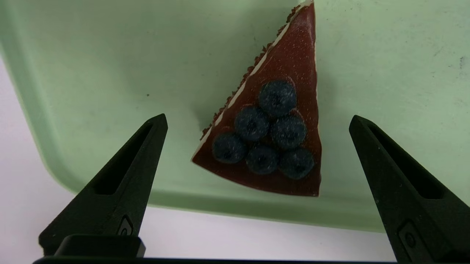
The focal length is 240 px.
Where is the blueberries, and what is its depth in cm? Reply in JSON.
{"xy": [261, 159], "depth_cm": 11.0}
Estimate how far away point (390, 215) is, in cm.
8.4
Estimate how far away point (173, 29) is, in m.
0.140
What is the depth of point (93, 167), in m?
0.194
